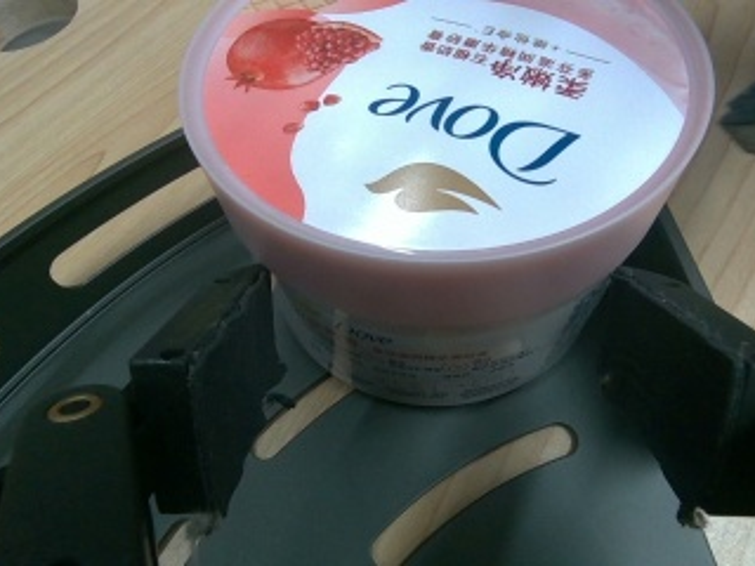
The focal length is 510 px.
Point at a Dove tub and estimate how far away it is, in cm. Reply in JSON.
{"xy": [444, 145], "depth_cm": 8.4}
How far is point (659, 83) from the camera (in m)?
0.089
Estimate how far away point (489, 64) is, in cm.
9.2
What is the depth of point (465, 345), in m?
0.097
